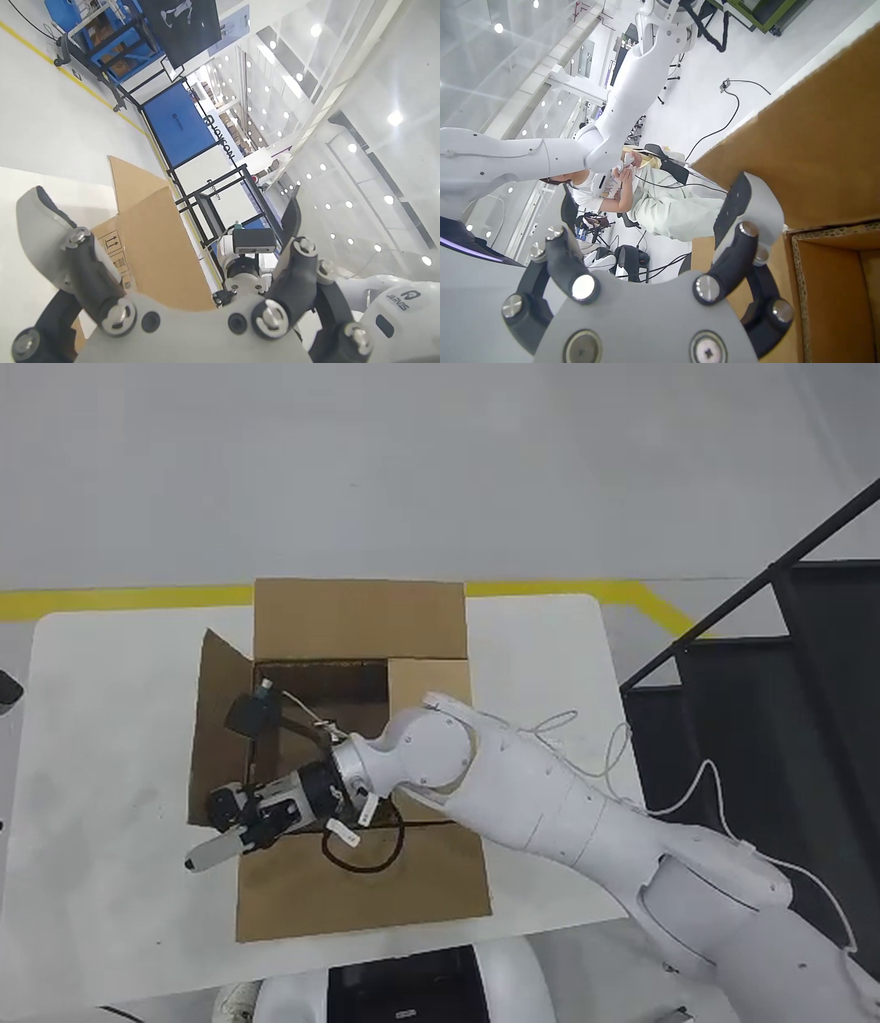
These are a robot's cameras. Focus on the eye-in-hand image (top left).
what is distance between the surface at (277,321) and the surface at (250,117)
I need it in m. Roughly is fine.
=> Around 7.0m.
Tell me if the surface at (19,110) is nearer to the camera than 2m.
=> Yes.
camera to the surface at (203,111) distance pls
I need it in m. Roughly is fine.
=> Around 3.7m.
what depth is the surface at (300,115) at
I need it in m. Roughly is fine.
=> Around 5.4m.
